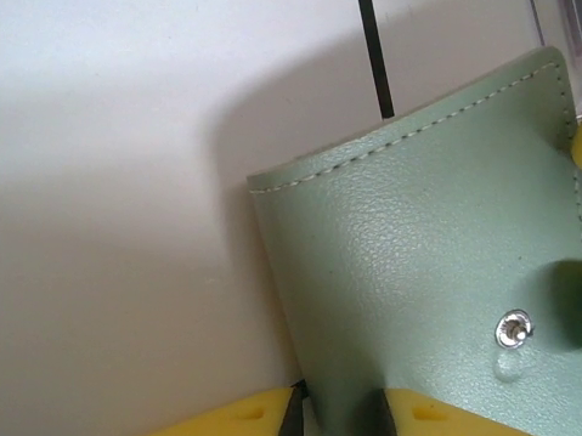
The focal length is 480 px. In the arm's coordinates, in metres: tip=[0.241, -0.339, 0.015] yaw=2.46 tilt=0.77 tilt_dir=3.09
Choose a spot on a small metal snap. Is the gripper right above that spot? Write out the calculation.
Small metal snap: at (516, 327)
Spot straight below the gripper: (339, 410)
Offset right in the picture ≈ 0.036 m
Offset up in the picture ≈ 0.015 m
Picture right, in the arm's axes = (cos(yaw), sin(yaw)) = (cos(2.46), sin(2.46)) = (-0.777, 0.630)
Picture up, in the arm's axes = (-sin(yaw), cos(yaw)) = (-0.630, -0.777)
Move = offset right · picture right + offset up · picture up = 0.036 · (-0.777, 0.630) + 0.015 · (-0.630, -0.777) = (-0.037, 0.011) m
Target = tip + move = (0.241, -0.339) + (-0.037, 0.011) = (0.204, -0.328) m
Length of the move = √((-0.037)² + 0.011²) = 0.039 m
Lined up (within 0.02 m)? 0.039 ≥ 0.02, so no
